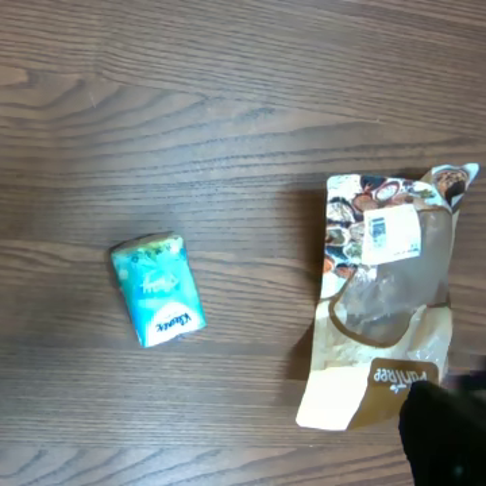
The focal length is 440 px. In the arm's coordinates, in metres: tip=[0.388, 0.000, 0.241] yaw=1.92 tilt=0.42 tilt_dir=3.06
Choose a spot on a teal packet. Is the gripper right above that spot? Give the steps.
Teal packet: at (151, 263)
Going straight down, the gripper lands at: (131, 269)
Offset right in the image ≈ 0.014 m
Offset up in the image ≈ 0.004 m
Image right, in the arm's axes = (cos(yaw), sin(yaw)) = (cos(1.92), sin(1.92)) = (-0.342, 0.940)
Image up, in the arm's axes = (-sin(yaw), cos(yaw)) = (-0.940, -0.342)
Move = offset right × image right + offset up × image up = 0.014 × (-0.342, 0.940) + 0.004 × (-0.940, -0.342) = (-0.009, 0.012) m
New position = tip + move = (0.388, 0.000) + (-0.009, 0.012) = (0.379, 0.012) m
Length of the move = √((-0.009)² + 0.012²) = 0.015 m
Lined up (within 0.02 m)? 0.015 < 0.02, so yes
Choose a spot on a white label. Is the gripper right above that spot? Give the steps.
White label: at (392, 231)
Going straight down, the gripper lands at: (131, 269)
Offset right in the image ≈ 0.192 m
Offset up in the image ≈ 0.028 m
Image right, in the arm's axes = (cos(yaw), sin(yaw)) = (cos(1.92), sin(1.92)) = (-0.342, 0.940)
Image up, in the arm's axes = (-sin(yaw), cos(yaw)) = (-0.940, -0.342)
Move = offset right × image right + offset up × image up = 0.192 × (-0.342, 0.940) + 0.028 × (-0.940, -0.342) = (-0.092, 0.171) m
New position = tip + move = (0.388, 0.000) + (-0.092, 0.171) = (0.296, 0.171) m
Length of the move = √((-0.092)² + 0.171²) = 0.194 m
Lined up (within 0.02 m)? 0.194 ≥ 0.02, so no
